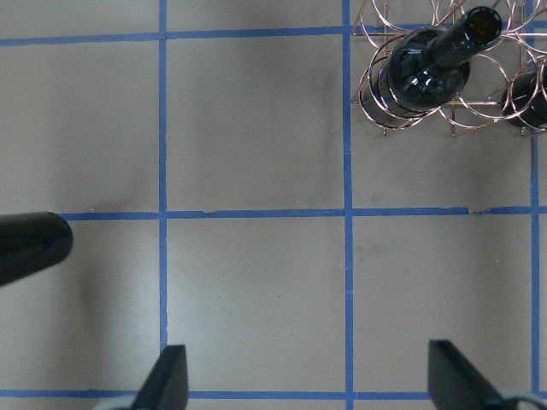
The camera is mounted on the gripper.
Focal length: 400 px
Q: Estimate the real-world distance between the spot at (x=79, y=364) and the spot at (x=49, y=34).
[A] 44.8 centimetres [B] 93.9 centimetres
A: A
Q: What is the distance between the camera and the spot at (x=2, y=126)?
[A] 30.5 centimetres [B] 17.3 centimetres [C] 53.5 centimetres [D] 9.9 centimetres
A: C
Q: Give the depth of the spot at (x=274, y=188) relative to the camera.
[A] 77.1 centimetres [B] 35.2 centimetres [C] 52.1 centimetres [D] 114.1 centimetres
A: C
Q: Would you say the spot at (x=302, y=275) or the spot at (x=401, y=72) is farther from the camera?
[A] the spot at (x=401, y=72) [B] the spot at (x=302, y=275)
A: B
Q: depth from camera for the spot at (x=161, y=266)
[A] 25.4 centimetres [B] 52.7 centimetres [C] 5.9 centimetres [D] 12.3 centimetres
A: B
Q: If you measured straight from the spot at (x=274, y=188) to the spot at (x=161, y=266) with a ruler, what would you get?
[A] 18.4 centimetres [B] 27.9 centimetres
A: A
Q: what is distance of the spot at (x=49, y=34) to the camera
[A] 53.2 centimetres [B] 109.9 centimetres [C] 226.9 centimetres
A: A
